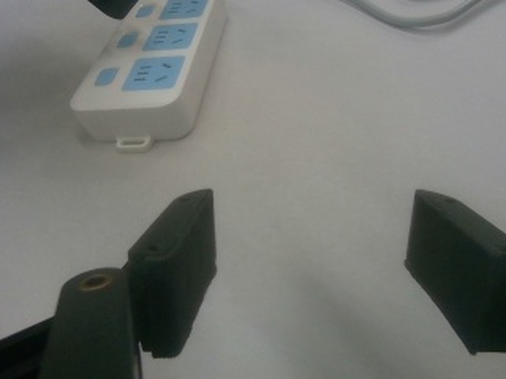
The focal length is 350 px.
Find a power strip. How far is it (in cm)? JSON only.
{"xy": [139, 92], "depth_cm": 20.0}
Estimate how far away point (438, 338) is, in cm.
13.6
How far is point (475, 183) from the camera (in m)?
0.176
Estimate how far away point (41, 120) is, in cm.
23.9
